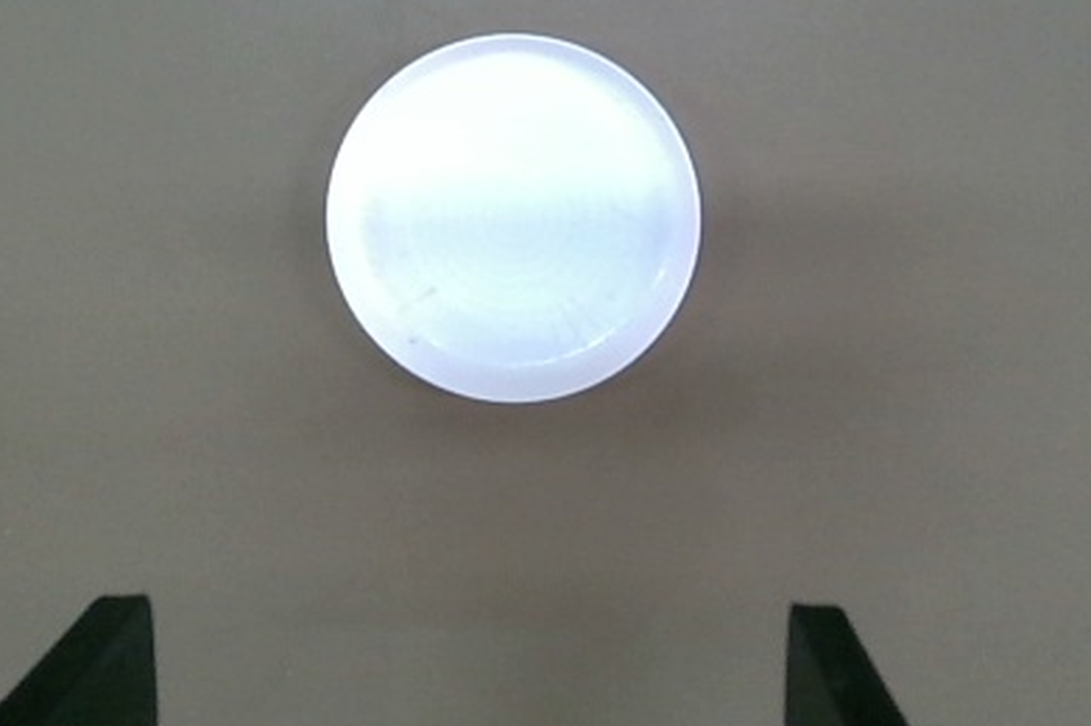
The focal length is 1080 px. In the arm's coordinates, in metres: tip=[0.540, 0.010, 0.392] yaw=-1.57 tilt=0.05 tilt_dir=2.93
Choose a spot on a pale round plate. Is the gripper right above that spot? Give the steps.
Pale round plate: pixel (517, 191)
Spot straight below the gripper: (530, 226)
Gap right in the image ≈ -0.006 m
Gap up in the image ≈ 0.018 m
Image right, in the arm's axes = (cos(yaw), sin(yaw)) = (cos(-1.57), sin(-1.57)) = (0.001, -1.000)
Image up, in the arm's axes = (-sin(yaw), cos(yaw)) = (1.000, 0.001)
Move = gap right × image right + gap up × image up = -0.006 × (0.001, -1.000) + 0.018 × (1.000, 0.001) = (0.018, 0.006) m
Target = tip + move = (0.540, 0.010) + (0.018, 0.006) = (0.558, 0.016) m
Length of the move = √(0.018² + 0.006²) = 0.019 m
Lined up (within 0.02 m)? 0.019 < 0.02, so yes
